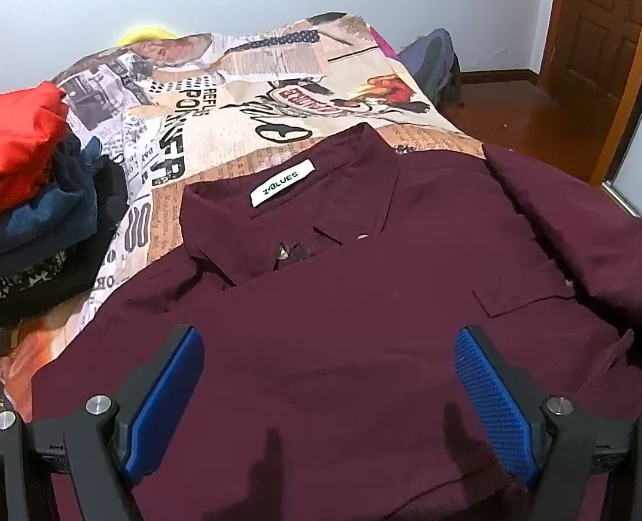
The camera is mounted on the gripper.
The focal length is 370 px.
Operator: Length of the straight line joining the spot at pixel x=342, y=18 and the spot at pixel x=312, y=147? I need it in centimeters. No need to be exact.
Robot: 60 centimeters
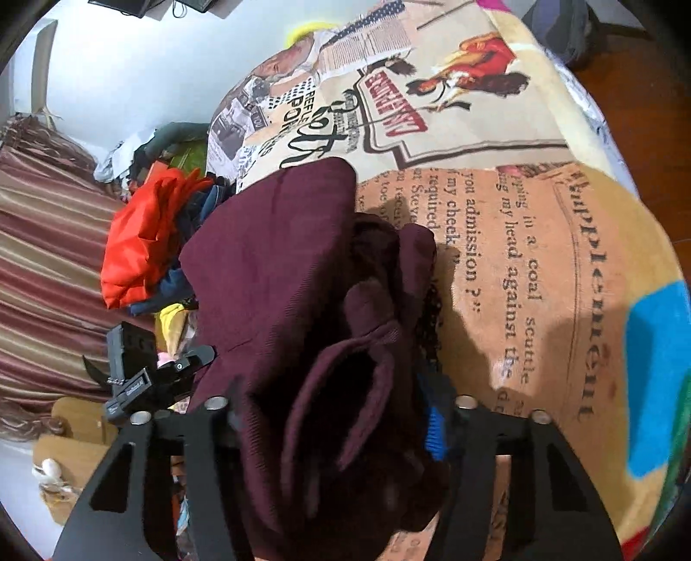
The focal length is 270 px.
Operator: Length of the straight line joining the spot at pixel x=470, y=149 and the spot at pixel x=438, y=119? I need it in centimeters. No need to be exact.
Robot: 6 centimeters
